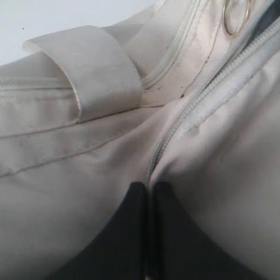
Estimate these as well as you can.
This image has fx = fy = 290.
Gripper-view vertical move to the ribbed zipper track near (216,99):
up
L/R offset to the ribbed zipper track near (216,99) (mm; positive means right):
34
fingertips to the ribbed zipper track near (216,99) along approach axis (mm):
38
